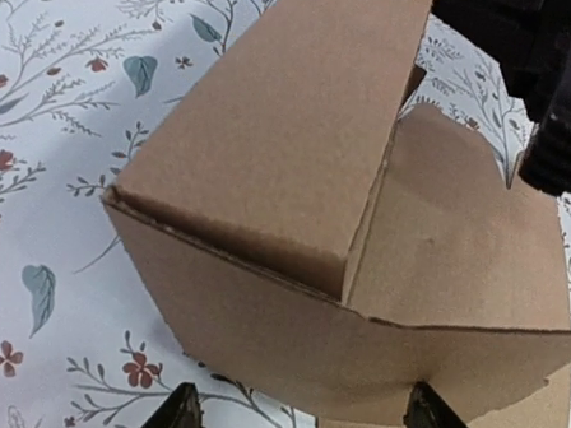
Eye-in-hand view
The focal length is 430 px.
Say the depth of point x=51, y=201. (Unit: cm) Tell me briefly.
Looking through the camera, point x=51, y=201 is about 16.5 centimeters away.
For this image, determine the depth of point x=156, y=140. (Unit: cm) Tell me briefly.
By my estimate, point x=156, y=140 is 8.9 centimeters from the camera.
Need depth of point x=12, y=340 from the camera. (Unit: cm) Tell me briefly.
The range from the camera to point x=12, y=340 is 13.2 centimeters.
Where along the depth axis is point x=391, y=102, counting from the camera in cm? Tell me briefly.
From the lens, point x=391, y=102 is about 9.6 centimeters away.
